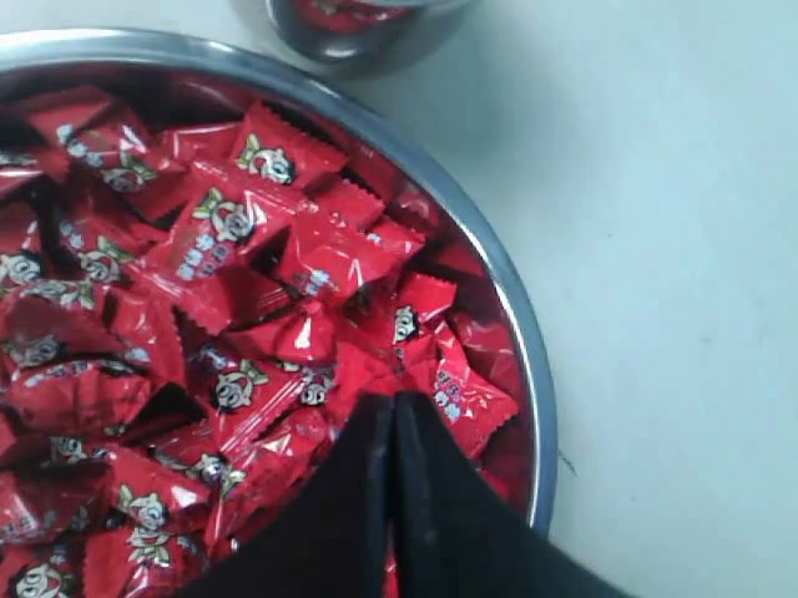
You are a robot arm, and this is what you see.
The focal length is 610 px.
Estimate depth: the red candy @ column 272, row 150. [centimetres]
=> 17 centimetres
Q: distance between the red candy @ column 272, row 150 and the bowl @ column 178, row 80, in centimetres?
=> 3 centimetres
width check, the red candy @ column 272, row 150 vs 3.2 centimetres: is it wider
Answer yes or no.
=> no
